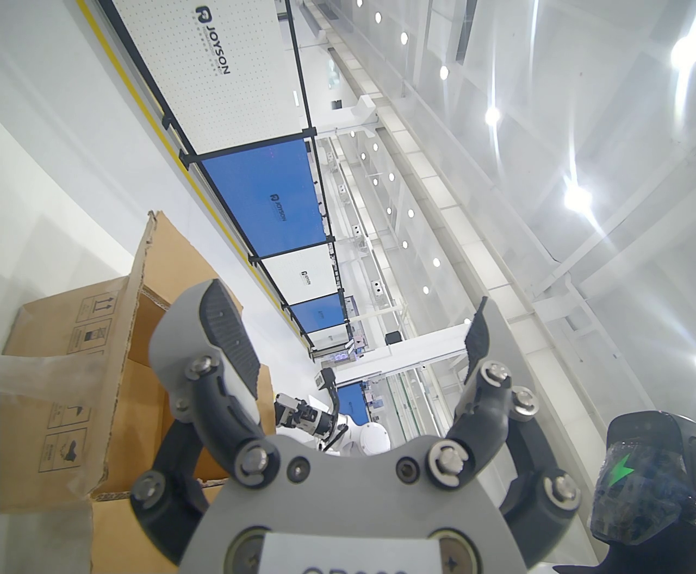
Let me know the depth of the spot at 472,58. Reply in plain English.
The spot at 472,58 sits 4.66 metres from the camera.

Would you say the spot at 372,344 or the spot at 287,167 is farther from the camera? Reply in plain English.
In terms of distance to the camera, between the spot at 372,344 and the spot at 287,167 the larger belongs to the spot at 372,344.

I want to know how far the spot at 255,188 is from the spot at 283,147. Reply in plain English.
The spot at 255,188 and the spot at 283,147 sit about 0.51 metres from each other.

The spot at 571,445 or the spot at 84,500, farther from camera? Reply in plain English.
Between the spot at 571,445 and the spot at 84,500, the one lying at greater depth is the spot at 571,445.

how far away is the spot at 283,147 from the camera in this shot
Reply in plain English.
The camera is separated from the spot at 283,147 by 2.33 metres.

